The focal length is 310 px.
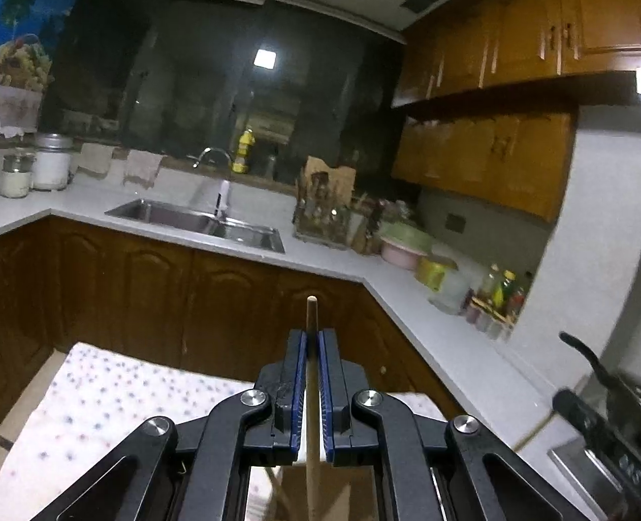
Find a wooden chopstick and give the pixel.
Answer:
(311,316)

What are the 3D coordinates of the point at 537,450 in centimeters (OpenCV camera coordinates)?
(45.3, 39.1, 44.1)

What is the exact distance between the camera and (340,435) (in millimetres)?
69

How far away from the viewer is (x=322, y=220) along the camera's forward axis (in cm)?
157.9

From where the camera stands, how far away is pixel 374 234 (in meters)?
1.674

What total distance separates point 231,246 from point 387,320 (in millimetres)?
657

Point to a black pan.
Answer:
[639,397]

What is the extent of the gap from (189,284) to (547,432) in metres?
1.297

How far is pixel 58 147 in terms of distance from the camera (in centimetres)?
107.0

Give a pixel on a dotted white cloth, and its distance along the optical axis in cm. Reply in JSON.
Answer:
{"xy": [110, 407], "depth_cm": 37.0}

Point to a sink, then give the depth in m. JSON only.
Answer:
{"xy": [202, 224], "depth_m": 1.414}

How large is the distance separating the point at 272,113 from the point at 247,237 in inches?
32.71

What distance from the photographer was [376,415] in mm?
73

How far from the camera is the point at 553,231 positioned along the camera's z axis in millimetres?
772

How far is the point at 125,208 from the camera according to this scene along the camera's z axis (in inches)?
49.43

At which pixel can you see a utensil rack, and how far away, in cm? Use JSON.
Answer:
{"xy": [324, 214], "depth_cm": 157.1}

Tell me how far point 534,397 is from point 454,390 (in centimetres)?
27.1

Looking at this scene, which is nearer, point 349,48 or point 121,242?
point 121,242

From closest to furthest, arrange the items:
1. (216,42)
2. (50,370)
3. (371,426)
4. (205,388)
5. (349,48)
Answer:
(371,426)
(205,388)
(50,370)
(216,42)
(349,48)

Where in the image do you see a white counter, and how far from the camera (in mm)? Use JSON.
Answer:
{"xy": [44, 209], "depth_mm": 905}

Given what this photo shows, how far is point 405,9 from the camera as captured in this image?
1332 millimetres

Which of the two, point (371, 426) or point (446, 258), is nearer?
point (371, 426)

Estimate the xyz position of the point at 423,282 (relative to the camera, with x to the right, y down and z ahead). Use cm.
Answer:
(50.2, 10.8, 146.5)
